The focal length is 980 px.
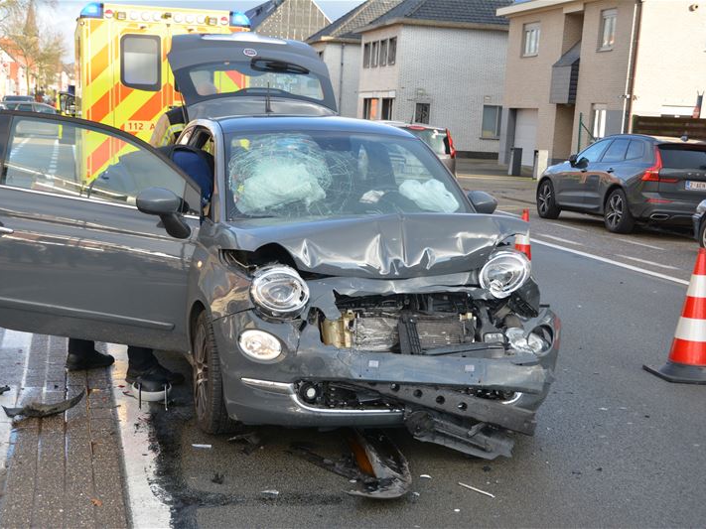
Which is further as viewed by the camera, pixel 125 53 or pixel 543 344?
pixel 125 53

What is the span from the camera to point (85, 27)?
1461 centimetres

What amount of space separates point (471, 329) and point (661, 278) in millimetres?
7269

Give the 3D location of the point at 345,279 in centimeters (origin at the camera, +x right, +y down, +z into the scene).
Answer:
(-4, 7, 469)

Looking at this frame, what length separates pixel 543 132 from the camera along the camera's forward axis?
121 ft

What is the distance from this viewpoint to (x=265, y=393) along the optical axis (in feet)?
14.8

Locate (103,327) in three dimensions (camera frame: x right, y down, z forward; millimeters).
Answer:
(-1384, 347, 5413)

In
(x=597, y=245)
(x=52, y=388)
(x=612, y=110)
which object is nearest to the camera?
(x=52, y=388)

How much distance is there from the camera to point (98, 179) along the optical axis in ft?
18.5

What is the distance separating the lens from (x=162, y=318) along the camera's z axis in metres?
5.33

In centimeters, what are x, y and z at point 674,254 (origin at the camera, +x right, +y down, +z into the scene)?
(461, -14, 1408)

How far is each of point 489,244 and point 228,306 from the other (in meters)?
1.35

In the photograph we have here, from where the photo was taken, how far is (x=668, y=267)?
1253cm

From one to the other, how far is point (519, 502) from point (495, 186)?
25495 mm

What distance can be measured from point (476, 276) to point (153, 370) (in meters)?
2.13

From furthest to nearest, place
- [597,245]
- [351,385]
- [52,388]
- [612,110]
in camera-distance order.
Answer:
[612,110], [597,245], [52,388], [351,385]

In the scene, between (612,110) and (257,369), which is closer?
(257,369)

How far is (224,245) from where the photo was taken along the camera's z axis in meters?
4.86

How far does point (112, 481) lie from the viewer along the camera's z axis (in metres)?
4.41

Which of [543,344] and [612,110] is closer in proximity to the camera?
[543,344]

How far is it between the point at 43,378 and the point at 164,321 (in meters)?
1.31

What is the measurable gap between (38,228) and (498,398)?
2680mm

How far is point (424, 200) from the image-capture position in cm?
576
